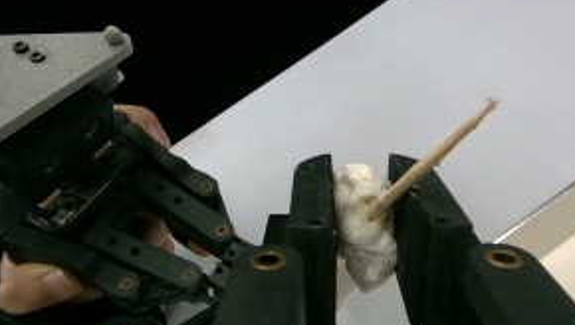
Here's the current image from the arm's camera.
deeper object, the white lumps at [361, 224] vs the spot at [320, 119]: the spot at [320, 119]
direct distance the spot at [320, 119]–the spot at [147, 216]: 185 mm
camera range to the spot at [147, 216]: 201 mm
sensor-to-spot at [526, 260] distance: 67 mm
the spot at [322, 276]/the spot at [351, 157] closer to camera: the spot at [322, 276]
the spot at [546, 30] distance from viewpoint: 270 mm
